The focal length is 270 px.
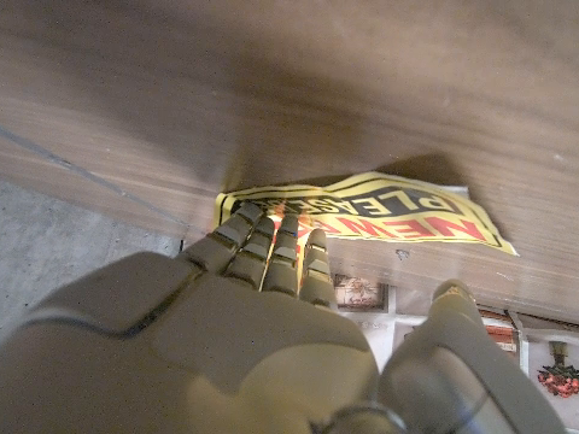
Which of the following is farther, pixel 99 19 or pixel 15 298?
pixel 15 298

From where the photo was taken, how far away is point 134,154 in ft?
0.50

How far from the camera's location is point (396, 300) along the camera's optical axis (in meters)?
0.66

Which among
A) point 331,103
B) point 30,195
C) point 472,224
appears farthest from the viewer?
point 30,195

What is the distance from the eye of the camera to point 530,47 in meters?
0.04

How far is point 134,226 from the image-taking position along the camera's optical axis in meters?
0.61

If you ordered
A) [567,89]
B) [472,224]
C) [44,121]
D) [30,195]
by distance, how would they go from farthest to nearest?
1. [30,195]
2. [44,121]
3. [472,224]
4. [567,89]

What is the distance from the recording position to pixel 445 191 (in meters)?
0.09

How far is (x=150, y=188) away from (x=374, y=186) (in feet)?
0.60

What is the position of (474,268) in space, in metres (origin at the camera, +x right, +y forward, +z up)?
(0.170, 0.228, -0.044)

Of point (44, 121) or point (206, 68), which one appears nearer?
point (206, 68)

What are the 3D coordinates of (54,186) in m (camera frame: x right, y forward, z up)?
(-0.257, 0.328, 0.031)

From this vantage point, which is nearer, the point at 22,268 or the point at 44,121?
the point at 44,121

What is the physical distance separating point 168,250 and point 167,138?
2.456 feet

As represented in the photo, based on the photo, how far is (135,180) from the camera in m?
0.20

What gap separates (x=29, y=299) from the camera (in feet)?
1.47

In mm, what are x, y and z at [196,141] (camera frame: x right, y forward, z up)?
(-37, 115, 28)

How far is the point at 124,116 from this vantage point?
0.11 m

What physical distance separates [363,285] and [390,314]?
0.304 ft

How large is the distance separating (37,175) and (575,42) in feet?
1.22

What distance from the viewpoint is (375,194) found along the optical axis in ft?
0.34

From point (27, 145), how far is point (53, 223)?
348 millimetres

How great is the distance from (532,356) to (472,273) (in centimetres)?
57.4
